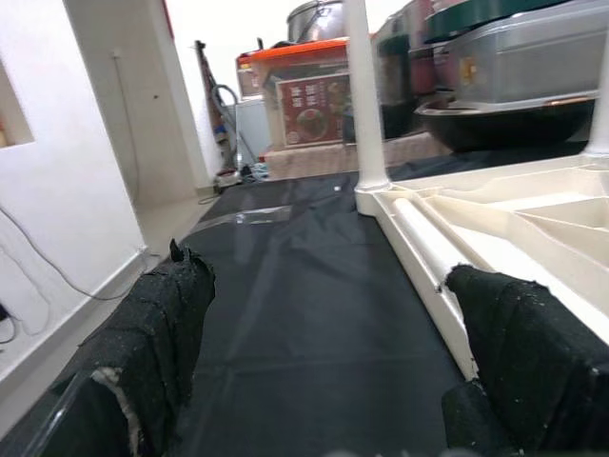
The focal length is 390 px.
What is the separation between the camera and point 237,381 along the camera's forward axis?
27.3 centimetres

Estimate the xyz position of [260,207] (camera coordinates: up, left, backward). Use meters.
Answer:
(0.037, 0.081, -0.644)

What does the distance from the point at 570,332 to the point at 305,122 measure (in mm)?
1080

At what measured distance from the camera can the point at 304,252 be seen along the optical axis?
17.87 inches

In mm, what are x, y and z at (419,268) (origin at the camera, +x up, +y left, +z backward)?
(-35, -97, -344)

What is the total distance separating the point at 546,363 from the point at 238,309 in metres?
0.31

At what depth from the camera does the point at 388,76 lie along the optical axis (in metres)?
1.05

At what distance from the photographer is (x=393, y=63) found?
104.8 centimetres

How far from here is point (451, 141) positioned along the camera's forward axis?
81.2 centimetres

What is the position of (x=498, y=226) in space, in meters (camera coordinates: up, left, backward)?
(0.004, -0.201, -0.414)

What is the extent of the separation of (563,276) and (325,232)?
0.861 feet

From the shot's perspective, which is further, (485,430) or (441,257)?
(441,257)

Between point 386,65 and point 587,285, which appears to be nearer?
point 587,285

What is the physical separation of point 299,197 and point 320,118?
0.50 meters

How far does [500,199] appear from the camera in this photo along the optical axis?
497mm

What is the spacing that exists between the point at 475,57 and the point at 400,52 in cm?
33.4

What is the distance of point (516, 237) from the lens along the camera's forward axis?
1.271ft

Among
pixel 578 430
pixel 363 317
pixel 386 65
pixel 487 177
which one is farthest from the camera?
pixel 386 65

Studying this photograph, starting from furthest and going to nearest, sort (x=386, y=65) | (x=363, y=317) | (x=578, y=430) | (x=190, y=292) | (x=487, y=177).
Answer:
(x=386, y=65), (x=487, y=177), (x=363, y=317), (x=190, y=292), (x=578, y=430)

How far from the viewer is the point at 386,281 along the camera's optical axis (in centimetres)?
37.2

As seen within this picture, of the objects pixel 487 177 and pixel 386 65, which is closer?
pixel 487 177

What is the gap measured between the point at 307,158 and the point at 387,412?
92.6cm

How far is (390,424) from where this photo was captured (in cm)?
22.5
